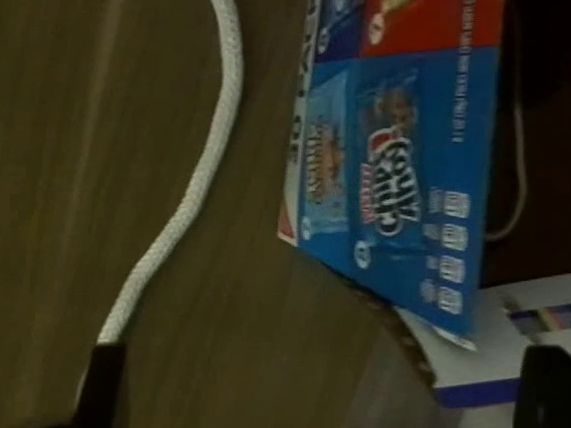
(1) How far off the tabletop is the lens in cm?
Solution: 50
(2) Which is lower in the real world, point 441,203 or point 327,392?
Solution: point 327,392
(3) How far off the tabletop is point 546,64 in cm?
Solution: 3
